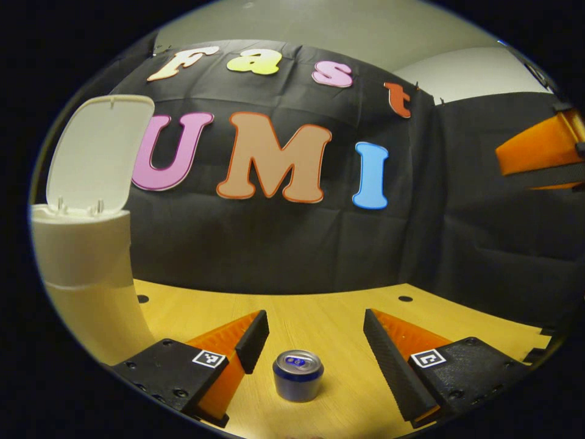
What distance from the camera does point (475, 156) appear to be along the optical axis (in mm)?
555

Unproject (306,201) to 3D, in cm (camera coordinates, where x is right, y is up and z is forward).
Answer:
(4.4, 6.4, 60.4)

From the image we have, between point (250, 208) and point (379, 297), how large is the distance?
0.527 meters

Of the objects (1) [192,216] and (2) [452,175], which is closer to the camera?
(1) [192,216]

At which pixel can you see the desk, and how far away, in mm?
(319, 311), 468 mm

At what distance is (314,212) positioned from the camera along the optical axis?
617 mm

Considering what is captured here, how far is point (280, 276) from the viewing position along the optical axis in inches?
24.01

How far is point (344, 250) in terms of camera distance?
638 mm

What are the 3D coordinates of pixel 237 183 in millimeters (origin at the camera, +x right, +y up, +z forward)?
(-163, 120, 545)

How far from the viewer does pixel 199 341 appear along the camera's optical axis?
0.080 meters

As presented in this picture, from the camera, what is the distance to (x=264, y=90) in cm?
54.1

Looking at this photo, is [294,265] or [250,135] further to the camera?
[294,265]

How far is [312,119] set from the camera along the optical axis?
0.577 meters

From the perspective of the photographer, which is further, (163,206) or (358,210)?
(358,210)

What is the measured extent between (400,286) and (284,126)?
0.783m

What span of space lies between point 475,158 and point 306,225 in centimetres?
88.6

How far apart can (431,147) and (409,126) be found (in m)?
0.148

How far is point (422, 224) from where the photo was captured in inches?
25.45
